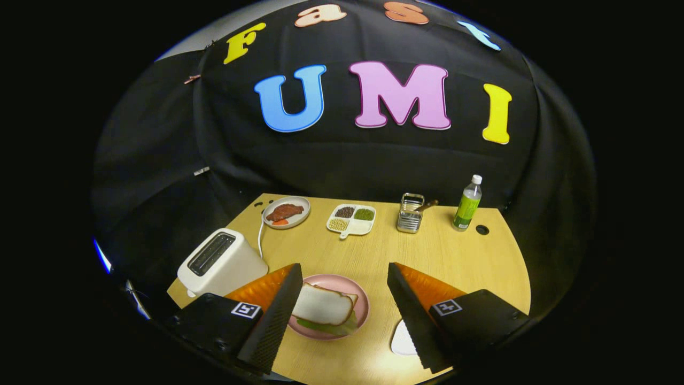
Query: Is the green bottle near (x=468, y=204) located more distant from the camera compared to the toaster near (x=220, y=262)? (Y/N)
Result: Y
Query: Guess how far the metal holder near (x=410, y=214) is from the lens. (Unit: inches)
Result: Around 20.1 inches.
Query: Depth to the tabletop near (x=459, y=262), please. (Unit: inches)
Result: Its depth is about 15.6 inches.
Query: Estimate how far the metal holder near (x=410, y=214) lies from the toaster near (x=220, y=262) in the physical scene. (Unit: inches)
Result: Close to 20.8 inches.
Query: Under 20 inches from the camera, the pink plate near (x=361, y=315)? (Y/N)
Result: Y
